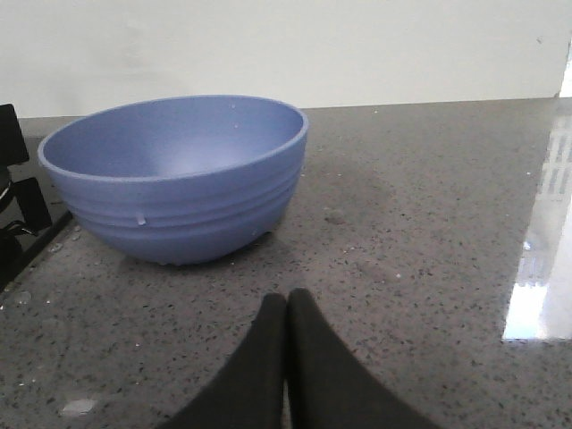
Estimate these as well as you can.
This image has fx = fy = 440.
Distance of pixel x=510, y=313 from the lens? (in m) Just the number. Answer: 0.215
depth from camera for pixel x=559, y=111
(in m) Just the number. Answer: 0.497
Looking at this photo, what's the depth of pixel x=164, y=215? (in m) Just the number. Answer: 0.211
